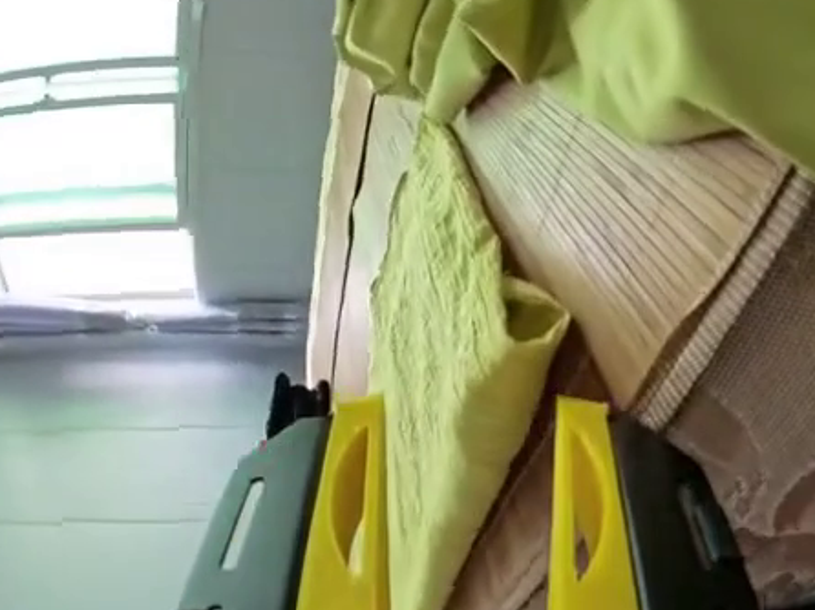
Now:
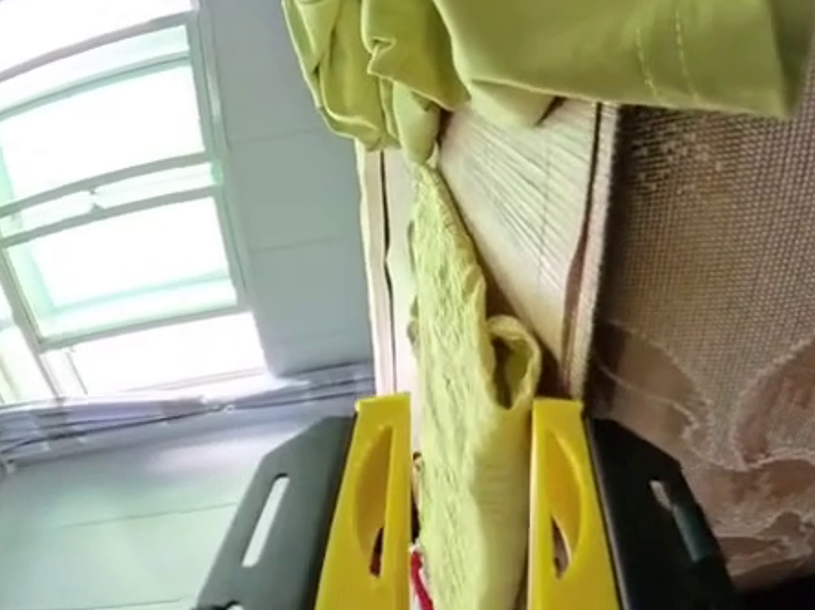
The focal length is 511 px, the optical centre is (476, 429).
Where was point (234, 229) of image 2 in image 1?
[189, 142]
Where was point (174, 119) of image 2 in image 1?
[150, 17]
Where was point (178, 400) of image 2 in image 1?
[100, 313]
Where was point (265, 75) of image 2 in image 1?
out of view
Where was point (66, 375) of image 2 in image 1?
out of view
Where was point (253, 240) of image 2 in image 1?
[205, 156]
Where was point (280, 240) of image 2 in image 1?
[234, 161]
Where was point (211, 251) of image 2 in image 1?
[159, 161]
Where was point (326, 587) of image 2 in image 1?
moved
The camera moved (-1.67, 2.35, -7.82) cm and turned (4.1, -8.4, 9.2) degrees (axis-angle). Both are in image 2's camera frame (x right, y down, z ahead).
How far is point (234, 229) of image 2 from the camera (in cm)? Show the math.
In image 1: (189, 142)
Lens distortion: too large to triangulate
Depth ≈ 285.0 cm
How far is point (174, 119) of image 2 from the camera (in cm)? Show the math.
In image 1: (150, 17)
Lens distortion: too large to triangulate
Depth ≈ 236.6 cm
